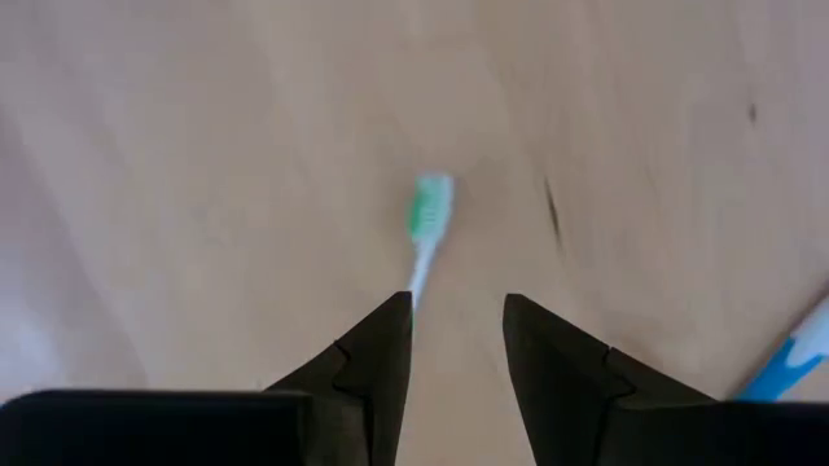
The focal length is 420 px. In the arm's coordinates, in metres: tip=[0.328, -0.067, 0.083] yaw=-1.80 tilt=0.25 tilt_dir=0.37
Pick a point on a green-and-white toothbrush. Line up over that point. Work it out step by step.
Green-and-white toothbrush: pixel (430, 211)
Where the gripper would land: (468, 249)
Error right in the picture ≈ -0.018 m
Error up in the picture ≈ 0.018 m
Picture right, in the arm's axes = (cos(yaw), sin(yaw)) = (cos(-1.80), sin(-1.80)) = (-0.227, -0.974)
Picture up, in the arm's axes = (-sin(yaw), cos(yaw)) = (0.974, -0.227)
Move = error right * picture right + error up * picture up = -0.018 * (-0.227, -0.974) + 0.018 * (0.974, -0.227) = (0.022, 0.013) m
Target = tip + move = (0.328, -0.067) + (0.022, 0.013) = (0.350, -0.054) m
Length of the move = sqrt(0.022^2 + 0.013^2) = 0.026 m
Lined up to begin with (within 0.02 m)? 0.026 >= 0.02, so no
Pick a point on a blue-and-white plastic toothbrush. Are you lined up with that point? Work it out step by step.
Blue-and-white plastic toothbrush: pixel (805, 350)
Where the gripper would land: (468, 249)
Error right in the picture ≈ 0.146 m
Error up in the picture ≈ -0.042 m
Picture right, in the arm's axes = (cos(yaw), sin(yaw)) = (cos(-1.80), sin(-1.80)) = (-0.227, -0.974)
Picture up, in the arm's axes = (-sin(yaw), cos(yaw)) = (0.974, -0.227)
Move = error right * picture right + error up * picture up = 0.146 * (-0.227, -0.974) + (-0.042) * (0.974, -0.227) = (-0.074, -0.133) m
Target = tip + move = (0.328, -0.067) + (-0.074, -0.133) = (0.254, -0.200) m
Length of the move = sqrt((-0.074)^2 + (-0.133)^2) = 0.152 m
Lined up (within 0.02 m)? 0.152 >= 0.02, so no
